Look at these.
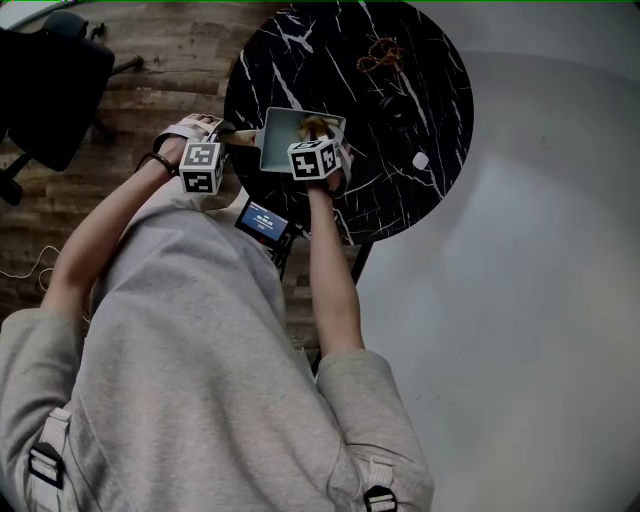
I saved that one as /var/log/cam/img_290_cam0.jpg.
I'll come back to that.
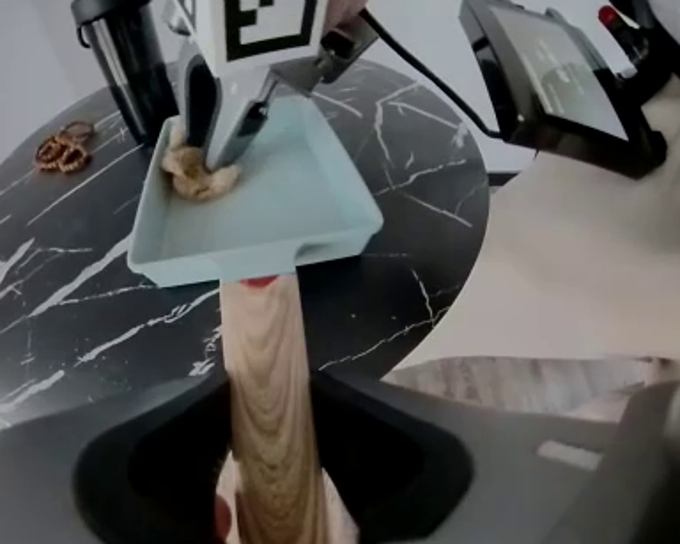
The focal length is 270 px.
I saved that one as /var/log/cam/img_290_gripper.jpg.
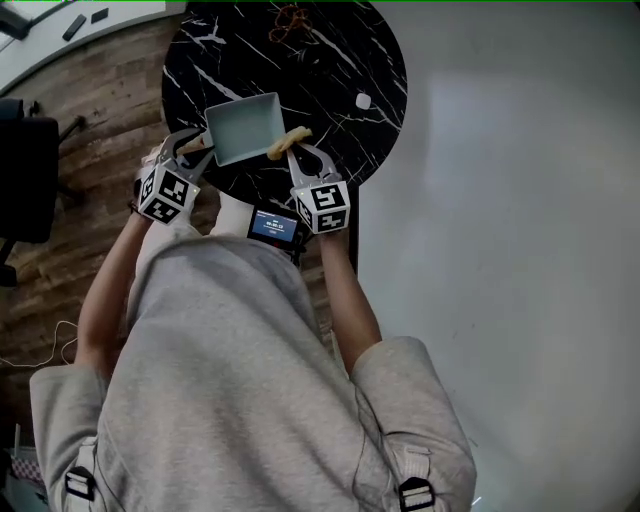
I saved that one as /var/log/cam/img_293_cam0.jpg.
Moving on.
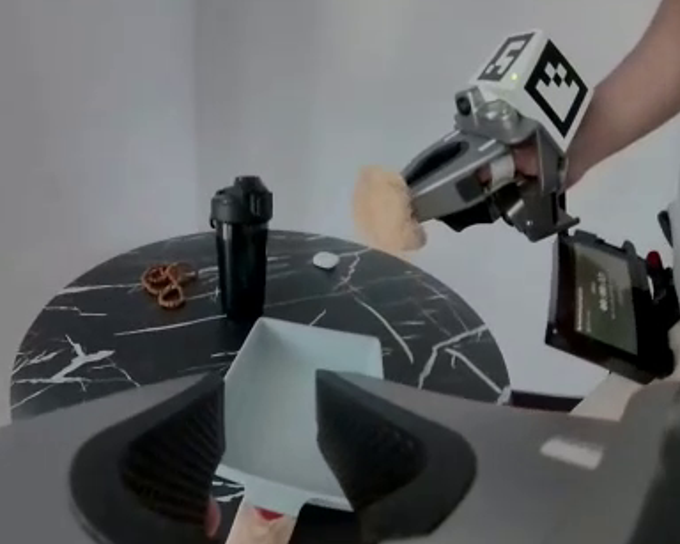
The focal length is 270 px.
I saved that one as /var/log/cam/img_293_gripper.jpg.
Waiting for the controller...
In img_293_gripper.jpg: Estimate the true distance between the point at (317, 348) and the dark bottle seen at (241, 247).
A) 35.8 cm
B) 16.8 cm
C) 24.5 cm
B
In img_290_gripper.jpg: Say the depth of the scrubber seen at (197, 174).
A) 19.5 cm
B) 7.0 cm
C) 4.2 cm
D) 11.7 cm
A
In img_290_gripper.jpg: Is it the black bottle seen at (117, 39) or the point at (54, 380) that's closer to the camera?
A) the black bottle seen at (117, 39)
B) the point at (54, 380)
B
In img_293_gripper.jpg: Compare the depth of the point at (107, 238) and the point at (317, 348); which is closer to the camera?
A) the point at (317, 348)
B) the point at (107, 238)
A
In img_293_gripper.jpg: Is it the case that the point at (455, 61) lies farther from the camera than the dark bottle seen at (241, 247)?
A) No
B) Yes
B
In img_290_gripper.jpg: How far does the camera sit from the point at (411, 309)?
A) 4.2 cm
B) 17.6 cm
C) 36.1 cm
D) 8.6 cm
B
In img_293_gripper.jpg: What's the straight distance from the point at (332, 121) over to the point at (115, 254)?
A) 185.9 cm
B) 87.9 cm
B
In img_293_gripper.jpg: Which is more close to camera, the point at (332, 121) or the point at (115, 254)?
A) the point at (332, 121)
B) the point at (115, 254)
B
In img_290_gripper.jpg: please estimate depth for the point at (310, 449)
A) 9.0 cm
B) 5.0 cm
A
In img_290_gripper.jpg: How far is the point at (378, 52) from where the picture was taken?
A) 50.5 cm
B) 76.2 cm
B
